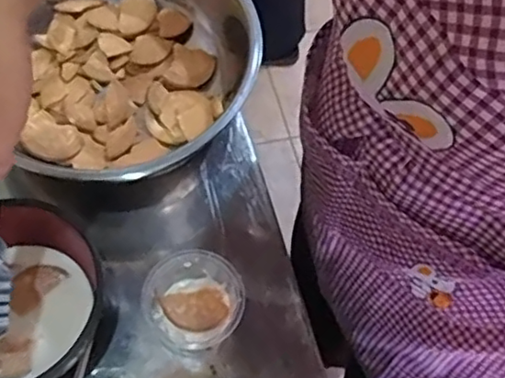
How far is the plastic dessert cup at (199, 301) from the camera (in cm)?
47.6
